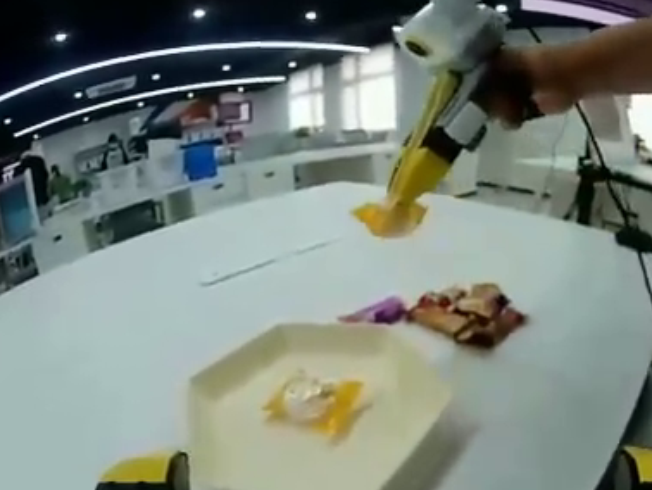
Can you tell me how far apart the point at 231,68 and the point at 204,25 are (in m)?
1.752

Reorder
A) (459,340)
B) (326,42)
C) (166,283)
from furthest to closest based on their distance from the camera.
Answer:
(326,42) > (166,283) > (459,340)

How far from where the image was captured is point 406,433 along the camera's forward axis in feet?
0.795

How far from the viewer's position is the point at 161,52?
4.441m

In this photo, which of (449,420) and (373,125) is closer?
(449,420)

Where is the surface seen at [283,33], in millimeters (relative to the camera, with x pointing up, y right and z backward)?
(3352, -813, -5085)

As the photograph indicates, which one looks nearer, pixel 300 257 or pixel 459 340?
pixel 459 340

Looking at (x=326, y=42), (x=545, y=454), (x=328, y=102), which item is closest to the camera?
(x=545, y=454)

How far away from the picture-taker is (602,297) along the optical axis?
1.299 feet

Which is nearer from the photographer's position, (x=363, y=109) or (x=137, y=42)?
(x=137, y=42)

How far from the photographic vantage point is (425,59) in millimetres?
286

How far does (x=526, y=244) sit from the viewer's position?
2.030 feet

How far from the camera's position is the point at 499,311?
373mm

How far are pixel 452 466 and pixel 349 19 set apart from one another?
5768 millimetres

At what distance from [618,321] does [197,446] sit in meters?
0.473

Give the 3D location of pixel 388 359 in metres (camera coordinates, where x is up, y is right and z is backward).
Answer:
(-0.106, 0.057, -0.325)

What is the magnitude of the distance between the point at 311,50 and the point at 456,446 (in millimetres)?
6566

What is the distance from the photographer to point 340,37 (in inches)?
208.91

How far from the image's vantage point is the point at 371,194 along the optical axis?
116.3 cm

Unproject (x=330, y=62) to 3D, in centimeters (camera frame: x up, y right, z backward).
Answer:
(320.3, -5.7, -586.9)

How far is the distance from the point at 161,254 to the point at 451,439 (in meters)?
0.772

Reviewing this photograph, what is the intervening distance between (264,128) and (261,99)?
0.575 meters

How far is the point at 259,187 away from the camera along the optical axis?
8.817ft
